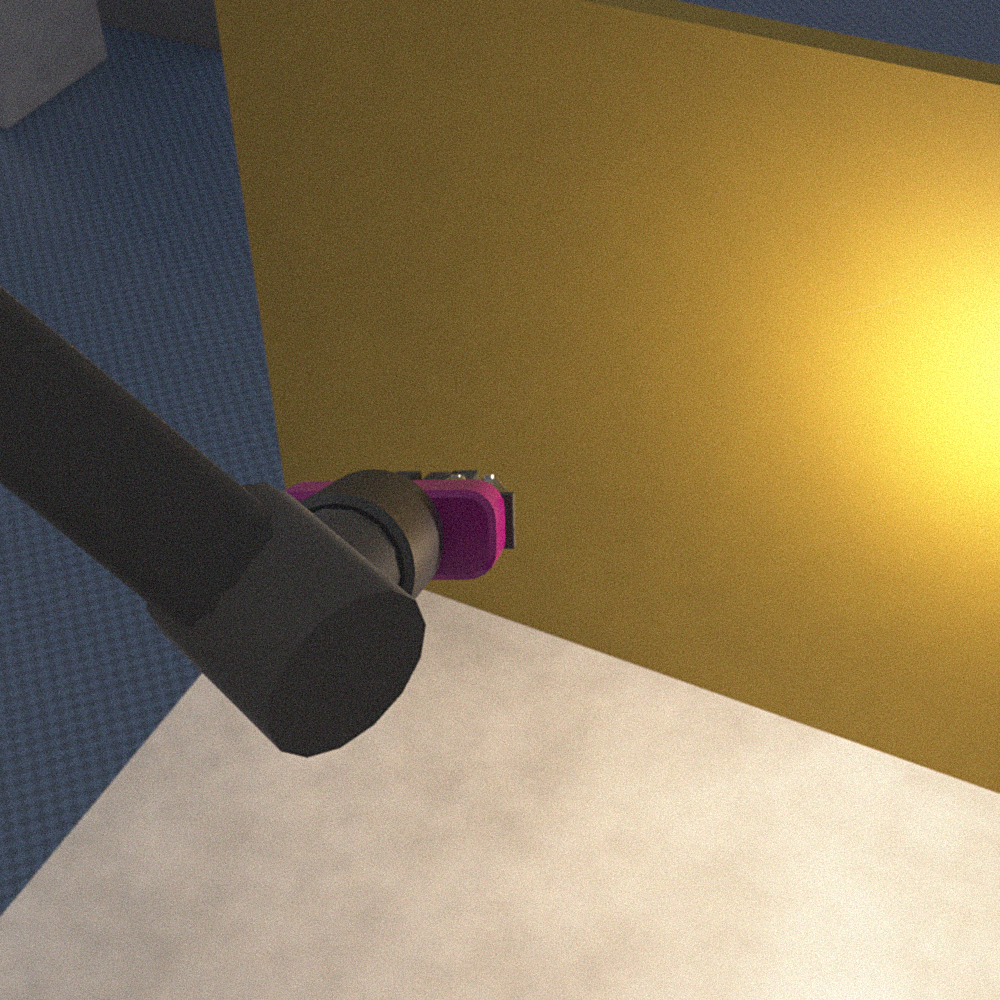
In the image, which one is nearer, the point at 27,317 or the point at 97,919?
the point at 27,317

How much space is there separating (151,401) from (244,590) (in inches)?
85.20

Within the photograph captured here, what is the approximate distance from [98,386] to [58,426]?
18mm

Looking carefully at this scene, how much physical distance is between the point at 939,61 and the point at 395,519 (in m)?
0.40

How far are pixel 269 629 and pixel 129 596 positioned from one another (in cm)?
185.0

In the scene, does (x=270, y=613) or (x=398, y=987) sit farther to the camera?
(x=398, y=987)

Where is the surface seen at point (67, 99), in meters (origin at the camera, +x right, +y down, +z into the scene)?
(-0.901, -0.834, 3.283)

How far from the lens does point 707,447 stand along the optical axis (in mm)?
970

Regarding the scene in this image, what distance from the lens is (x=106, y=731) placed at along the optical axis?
205.0 centimetres

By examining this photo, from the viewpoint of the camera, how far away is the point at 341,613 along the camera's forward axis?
43.9 centimetres

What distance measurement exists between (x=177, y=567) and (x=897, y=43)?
10.720ft

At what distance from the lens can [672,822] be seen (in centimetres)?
103.2

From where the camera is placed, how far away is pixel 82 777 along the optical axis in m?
2.00

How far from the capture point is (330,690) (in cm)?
45.5

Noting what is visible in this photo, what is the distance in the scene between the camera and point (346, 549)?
0.47 meters

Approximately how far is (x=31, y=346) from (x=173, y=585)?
0.259 ft

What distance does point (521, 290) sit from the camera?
0.96 metres

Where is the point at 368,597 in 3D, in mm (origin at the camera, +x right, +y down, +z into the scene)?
(-37, 27, 444)

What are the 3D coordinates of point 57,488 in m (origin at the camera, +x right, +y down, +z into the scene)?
(-0.125, -0.003, 0.447)

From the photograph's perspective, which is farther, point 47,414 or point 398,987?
point 398,987

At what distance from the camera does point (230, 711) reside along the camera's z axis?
1.11m
